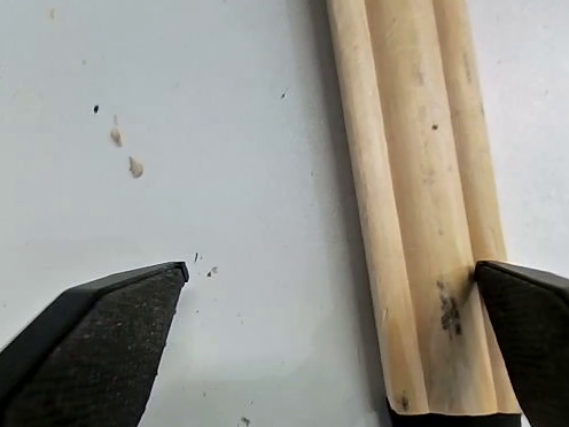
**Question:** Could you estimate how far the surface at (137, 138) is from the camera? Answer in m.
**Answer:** Its depth is about 0.121 meters.

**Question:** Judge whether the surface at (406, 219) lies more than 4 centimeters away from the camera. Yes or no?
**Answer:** Yes.

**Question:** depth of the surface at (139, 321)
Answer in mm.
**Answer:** Roughly 80 millimeters.

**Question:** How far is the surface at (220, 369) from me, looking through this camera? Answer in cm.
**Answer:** Somewhere near 10.8 centimeters.

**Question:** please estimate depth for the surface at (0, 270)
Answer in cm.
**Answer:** 12.0 centimeters or so.

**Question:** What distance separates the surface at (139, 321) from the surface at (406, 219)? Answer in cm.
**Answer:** I get 7.4 centimeters.

